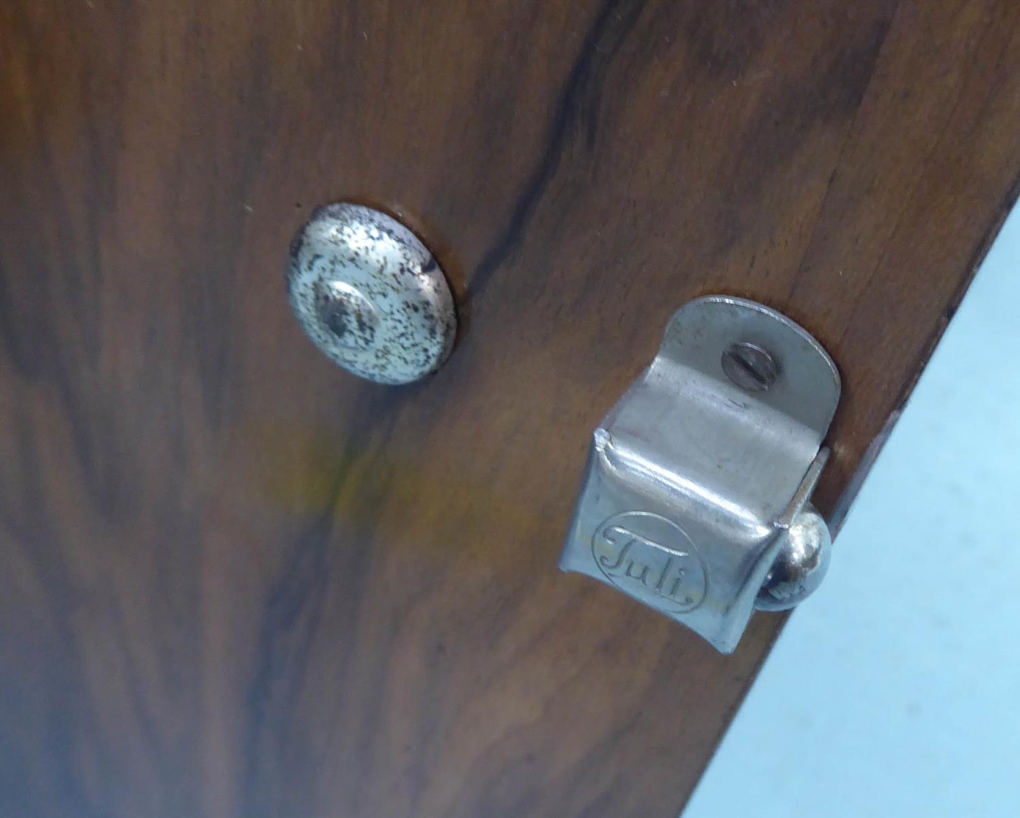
| the metal clip latch depth estimate (m) | 0.140 |
| the round metal stud at pixel x=370, y=294 depth estimate (m) | 0.153 |
| required jaw opening for the metal clip latch (m) | 0.024 |
